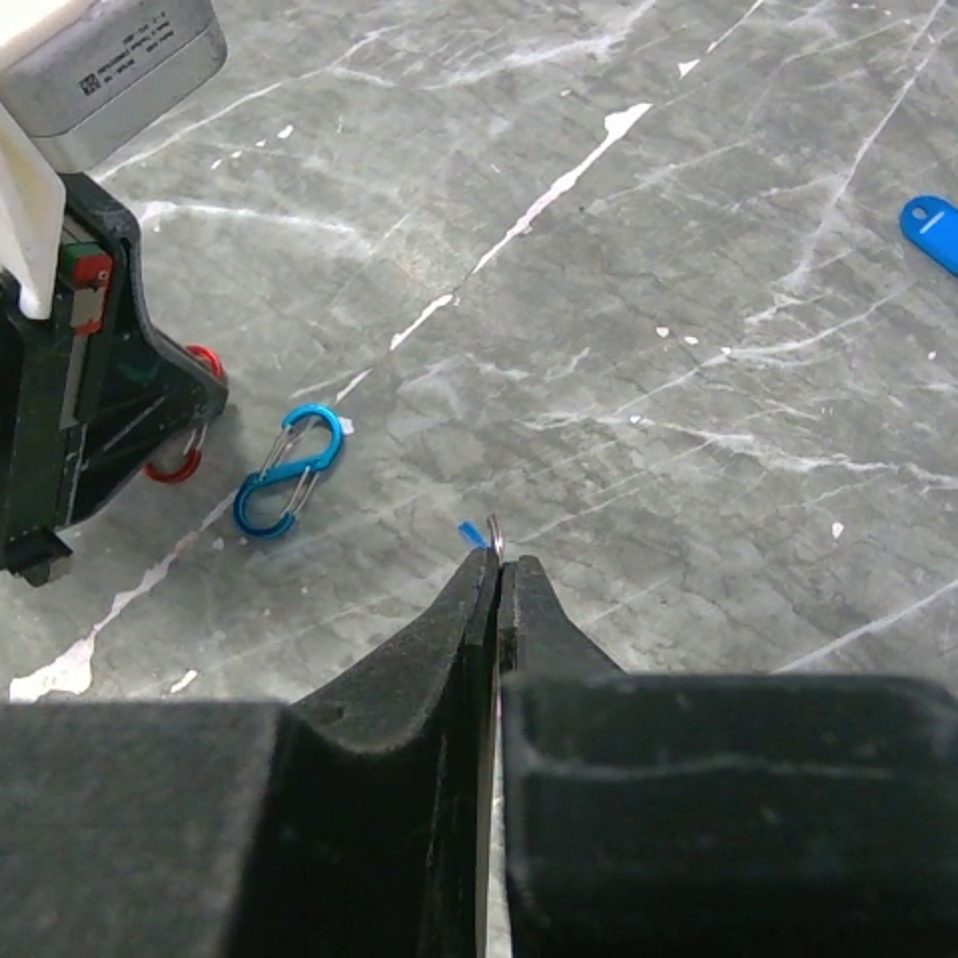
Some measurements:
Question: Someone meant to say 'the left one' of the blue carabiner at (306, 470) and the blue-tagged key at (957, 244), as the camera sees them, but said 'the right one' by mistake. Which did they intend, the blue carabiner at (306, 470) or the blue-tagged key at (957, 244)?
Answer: The blue carabiner

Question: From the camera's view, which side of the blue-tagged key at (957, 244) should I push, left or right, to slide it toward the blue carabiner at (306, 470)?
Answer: Right

